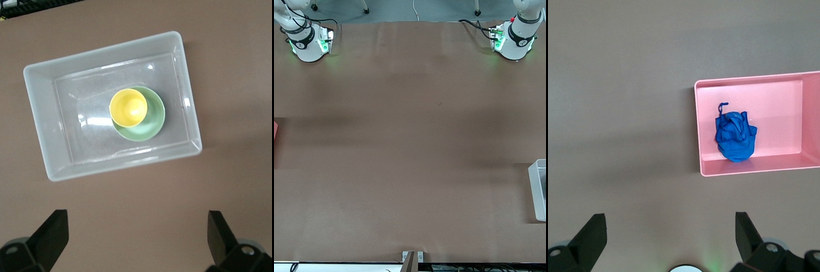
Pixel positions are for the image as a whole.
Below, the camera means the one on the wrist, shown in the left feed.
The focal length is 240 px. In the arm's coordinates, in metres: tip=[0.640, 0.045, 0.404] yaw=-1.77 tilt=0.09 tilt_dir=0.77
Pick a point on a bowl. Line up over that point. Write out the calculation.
Bowl: pixel (156, 119)
Spot straight below the gripper: (159, 159)
Gap right in the picture ≈ -0.007 m
Gap up in the picture ≈ 0.081 m
Picture right, in the arm's axes = (cos(yaw), sin(yaw)) = (cos(-1.77), sin(-1.77)) = (-0.198, -0.980)
Picture up, in the arm's axes = (-sin(yaw), cos(yaw)) = (0.980, -0.198)
Move = gap right * picture right + gap up * picture up = -0.007 * (-0.198, -0.980) + 0.081 * (0.980, -0.198) = (0.081, -0.009) m
Goal = tip + move = (0.640, 0.045) + (0.081, -0.009) = (0.721, 0.036) m
Distance to move = sqrt(0.081^2 + (-0.009)^2) = 0.081 m
Lined up before the move (within 0.02 m)? 0.081 >= 0.02, so no
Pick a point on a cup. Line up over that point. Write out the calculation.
Cup: pixel (129, 107)
Spot straight below the gripper: (159, 159)
Gap right in the picture ≈ -0.062 m
Gap up in the picture ≈ 0.108 m
Picture right, in the arm's axes = (cos(yaw), sin(yaw)) = (cos(-1.77), sin(-1.77)) = (-0.198, -0.980)
Picture up, in the arm's axes = (-sin(yaw), cos(yaw)) = (0.980, -0.198)
Move = gap right * picture right + gap up * picture up = -0.062 * (-0.198, -0.980) + 0.108 * (0.980, -0.198) = (0.118, 0.039) m
Goal = tip + move = (0.640, 0.045) + (0.118, 0.039) = (0.758, 0.084) m
Distance to move = sqrt(0.118^2 + 0.039^2) = 0.124 m
Lined up before the move (within 0.02 m)? 0.124 >= 0.02, so no
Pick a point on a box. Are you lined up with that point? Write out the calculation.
Box: pixel (43, 126)
Spot straight below the gripper: (159, 159)
Gap right in the picture ≈ -0.240 m
Gap up in the picture ≈ 0.072 m
Picture right, in the arm's axes = (cos(yaw), sin(yaw)) = (cos(-1.77), sin(-1.77)) = (-0.198, -0.980)
Picture up, in the arm's axes = (-sin(yaw), cos(yaw)) = (0.980, -0.198)
Move = gap right * picture right + gap up * picture up = -0.240 * (-0.198, -0.980) + 0.072 * (0.980, -0.198) = (0.118, 0.221) m
Goal = tip + move = (0.640, 0.045) + (0.118, 0.221) = (0.758, 0.266) m
Distance to move = sqrt(0.118^2 + 0.221^2) = 0.251 m
Lined up (within 0.02 m)? 0.251 >= 0.02, so no
